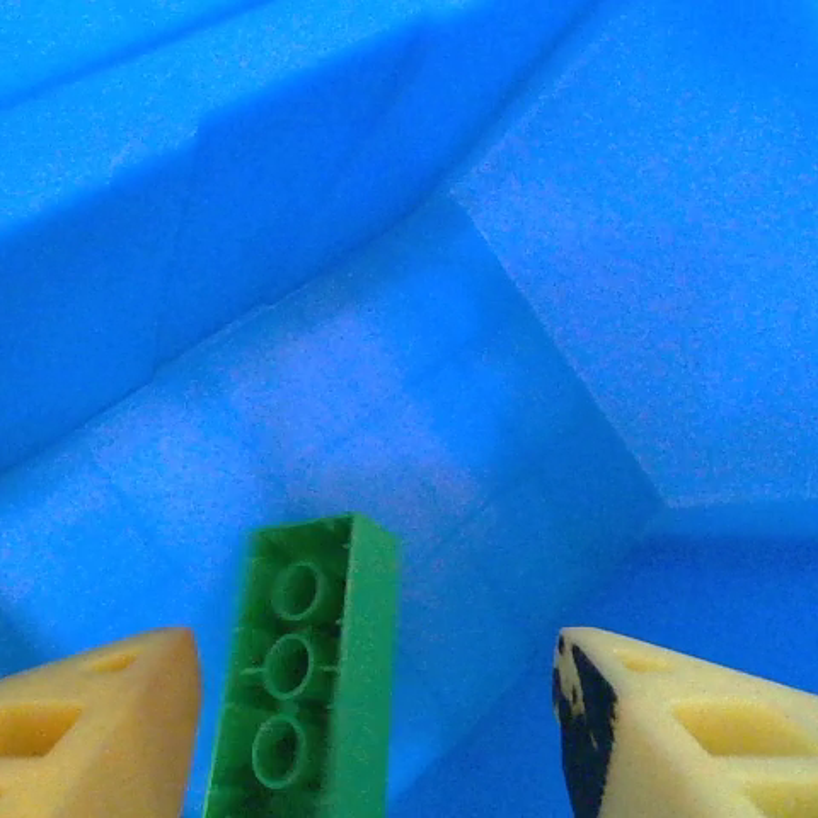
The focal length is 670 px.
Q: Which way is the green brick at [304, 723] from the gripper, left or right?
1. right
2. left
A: 2
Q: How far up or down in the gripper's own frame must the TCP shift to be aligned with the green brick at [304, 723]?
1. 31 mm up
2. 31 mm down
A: 2
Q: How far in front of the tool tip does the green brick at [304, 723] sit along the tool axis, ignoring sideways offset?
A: 15 mm
